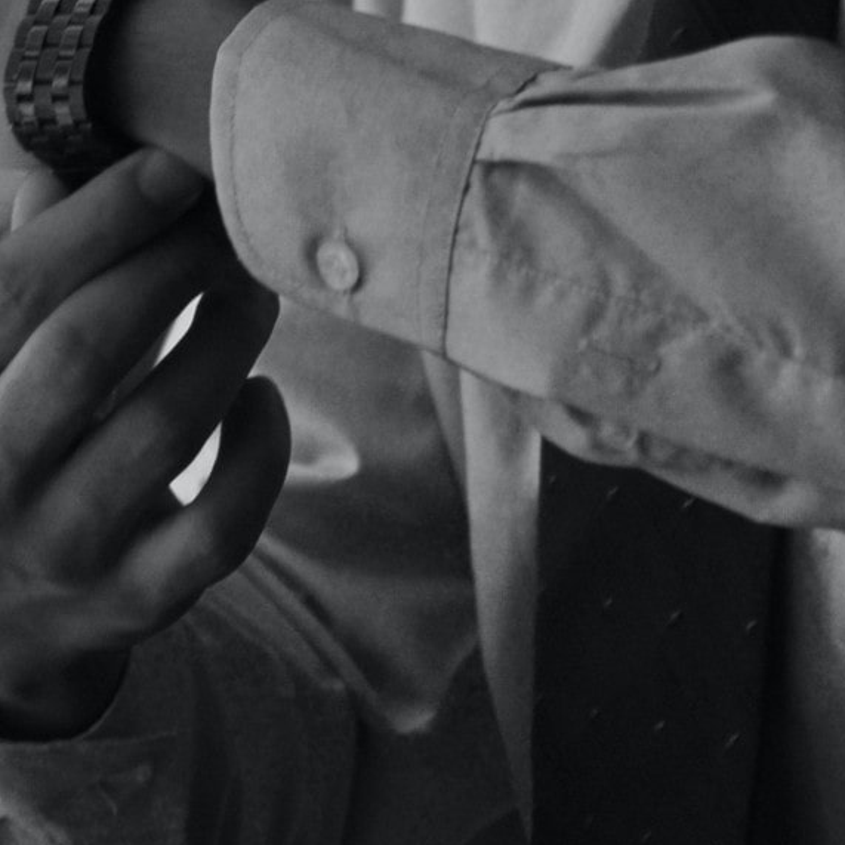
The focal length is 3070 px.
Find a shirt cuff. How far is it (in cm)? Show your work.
Pixel: (354, 156)
Edge pixels: (330, 8), (376, 330)
Size in pixels = √((376 - 330)² + (330 - 8)²) = 325 px
Real size ≈ 8.0 cm
Distance from the camera = focal length · real size / size in pixels = 3070 · 8.0 / 325 = 75.6 cm
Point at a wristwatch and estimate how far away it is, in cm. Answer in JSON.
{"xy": [86, 8], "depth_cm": 79.5}
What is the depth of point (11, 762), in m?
0.916
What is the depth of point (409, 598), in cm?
106.0
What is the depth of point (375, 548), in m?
1.061
